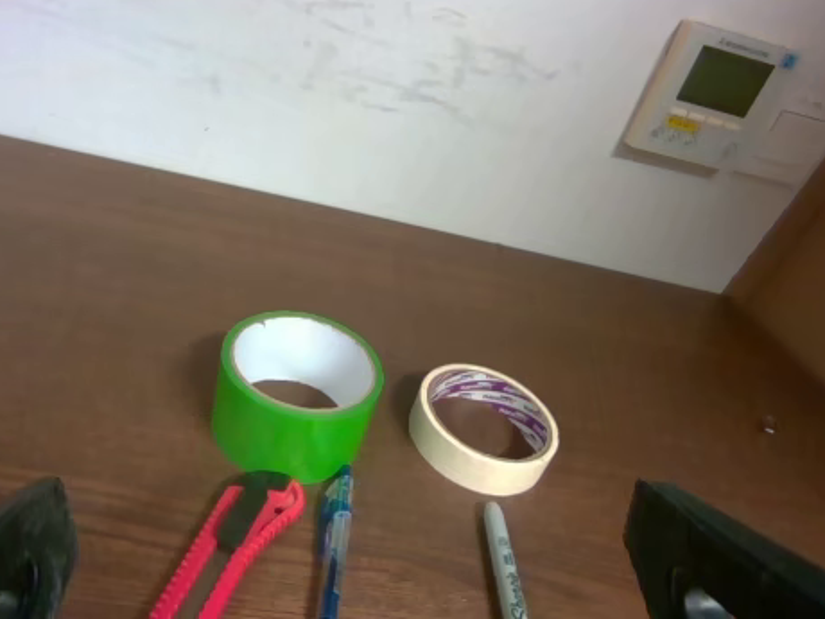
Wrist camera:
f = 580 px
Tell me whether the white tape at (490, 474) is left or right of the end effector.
right
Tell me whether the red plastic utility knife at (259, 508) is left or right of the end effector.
left
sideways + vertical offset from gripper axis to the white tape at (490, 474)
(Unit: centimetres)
right 7.5 cm; down 15.9 cm
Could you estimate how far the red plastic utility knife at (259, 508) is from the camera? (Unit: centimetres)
roughly 27.8 cm
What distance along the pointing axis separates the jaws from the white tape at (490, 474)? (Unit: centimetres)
roughly 18.7 cm
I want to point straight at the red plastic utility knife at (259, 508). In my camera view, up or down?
down
